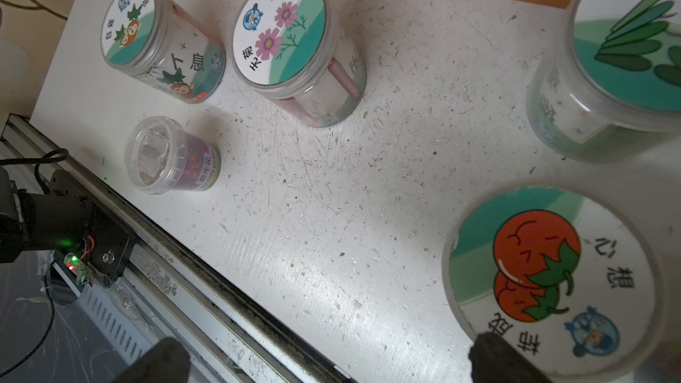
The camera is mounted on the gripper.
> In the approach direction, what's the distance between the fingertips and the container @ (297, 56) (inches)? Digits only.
5.9
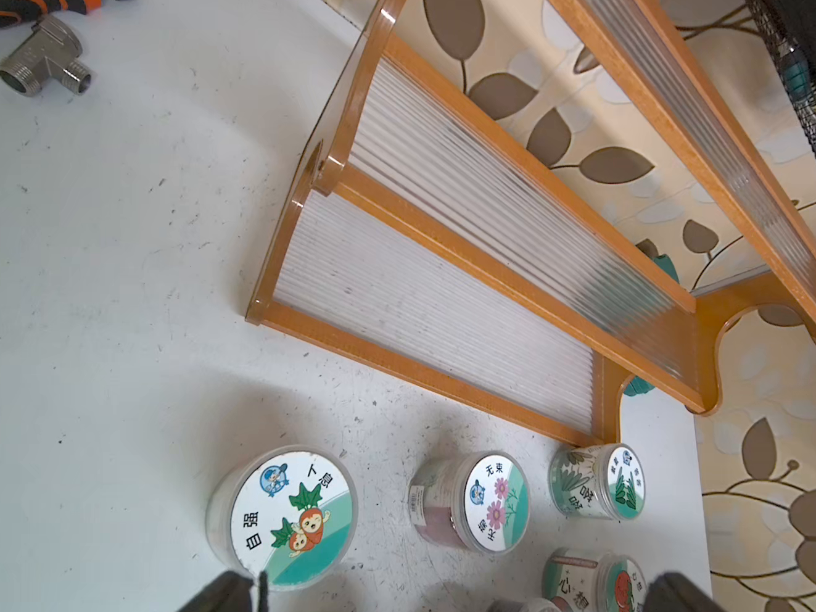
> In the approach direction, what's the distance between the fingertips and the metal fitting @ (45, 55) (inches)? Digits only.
11.4
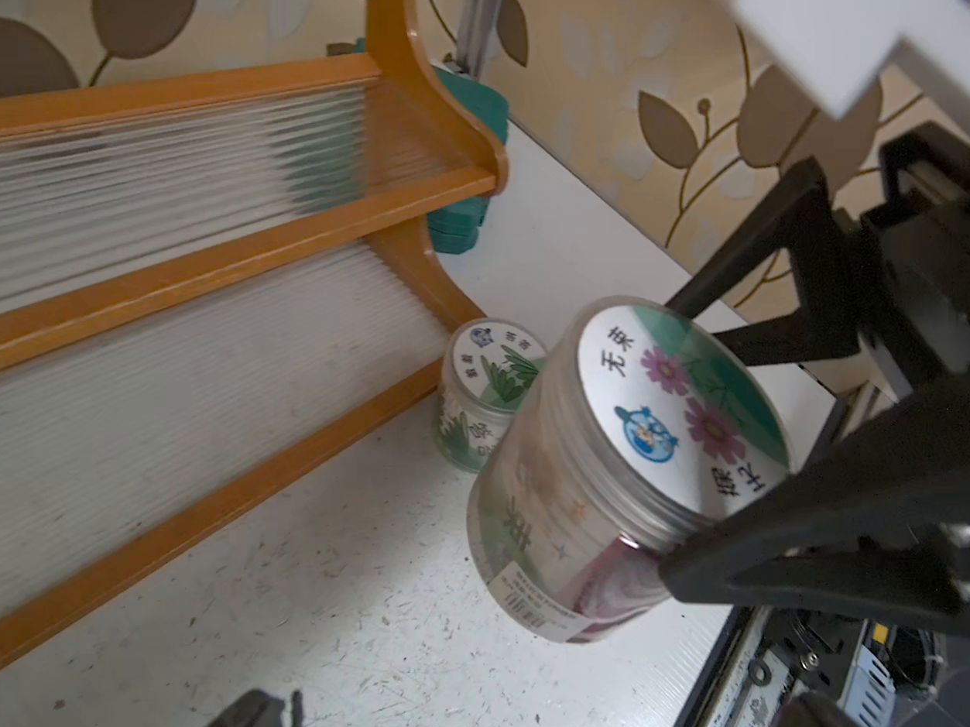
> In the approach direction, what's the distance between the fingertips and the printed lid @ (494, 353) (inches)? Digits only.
11.7
